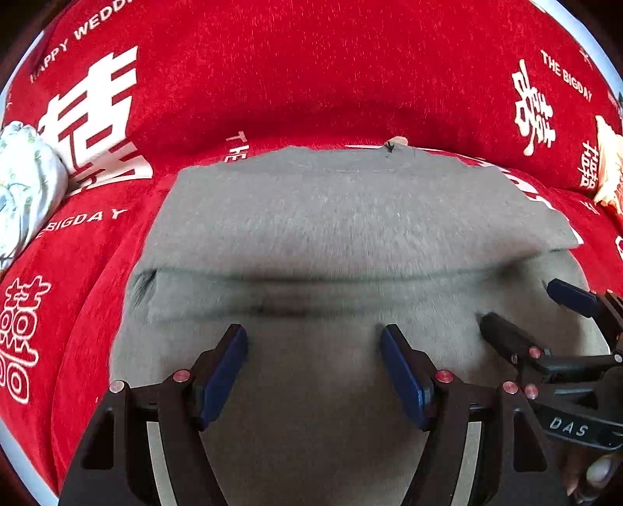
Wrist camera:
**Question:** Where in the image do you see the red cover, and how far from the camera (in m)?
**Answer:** (312,78), 0.24m

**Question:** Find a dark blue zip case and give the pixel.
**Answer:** I can't spot any dark blue zip case.

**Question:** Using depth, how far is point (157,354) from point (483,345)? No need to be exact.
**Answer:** 0.19m

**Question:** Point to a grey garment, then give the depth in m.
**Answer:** (351,218), 0.17m

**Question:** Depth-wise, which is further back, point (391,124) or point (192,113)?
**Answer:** point (391,124)

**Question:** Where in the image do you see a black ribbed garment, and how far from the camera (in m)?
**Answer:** I can't tell, because I don't see any black ribbed garment.

